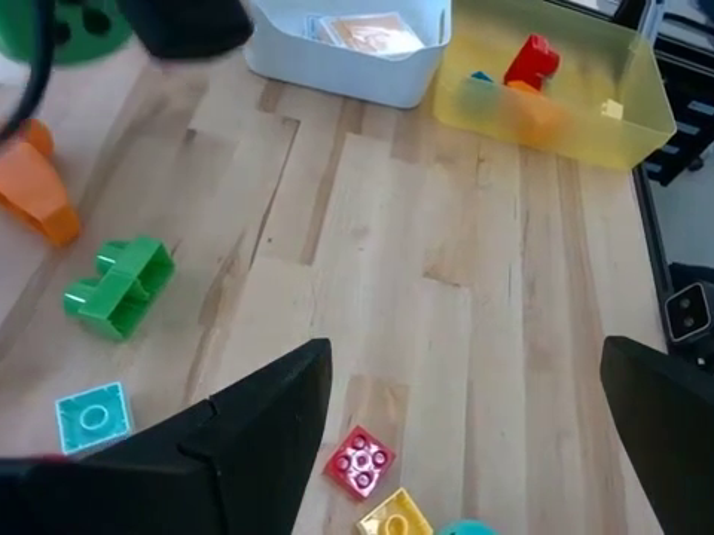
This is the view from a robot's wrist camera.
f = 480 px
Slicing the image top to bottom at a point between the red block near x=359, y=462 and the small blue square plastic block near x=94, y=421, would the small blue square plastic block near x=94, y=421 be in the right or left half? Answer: left
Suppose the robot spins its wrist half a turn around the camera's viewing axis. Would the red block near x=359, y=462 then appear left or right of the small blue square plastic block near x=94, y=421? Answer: left
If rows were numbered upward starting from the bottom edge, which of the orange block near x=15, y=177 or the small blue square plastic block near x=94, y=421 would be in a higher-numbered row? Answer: the orange block
